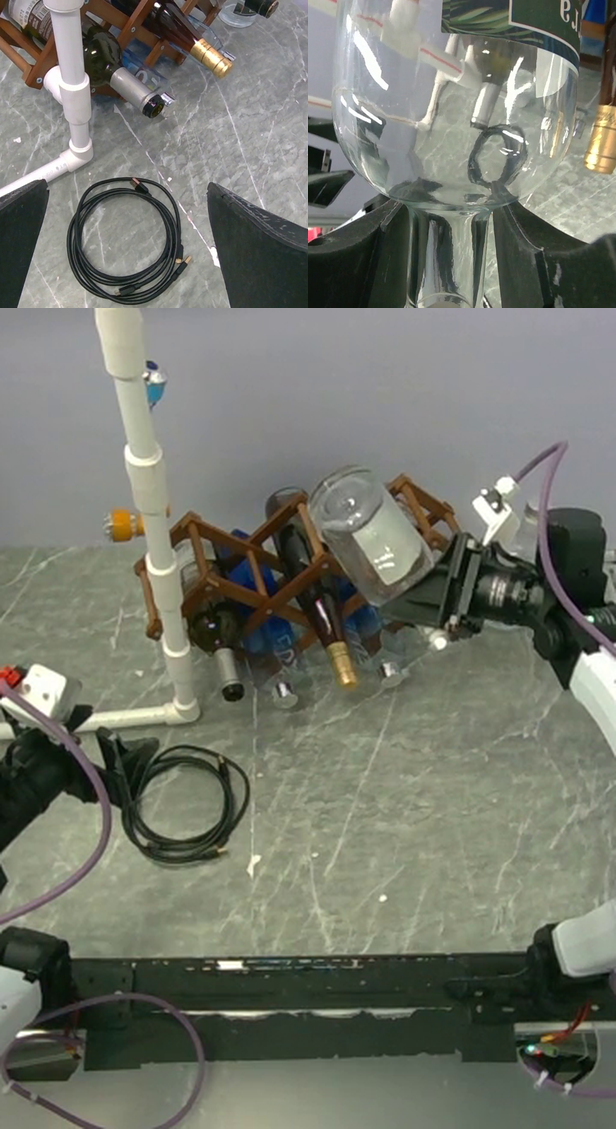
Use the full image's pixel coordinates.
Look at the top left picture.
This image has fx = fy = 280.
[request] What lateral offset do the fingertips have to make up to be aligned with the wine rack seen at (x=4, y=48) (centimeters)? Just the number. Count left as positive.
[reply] 16.2
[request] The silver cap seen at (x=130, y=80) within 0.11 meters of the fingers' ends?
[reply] no
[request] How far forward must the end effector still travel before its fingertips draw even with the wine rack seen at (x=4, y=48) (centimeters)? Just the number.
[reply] 23.8
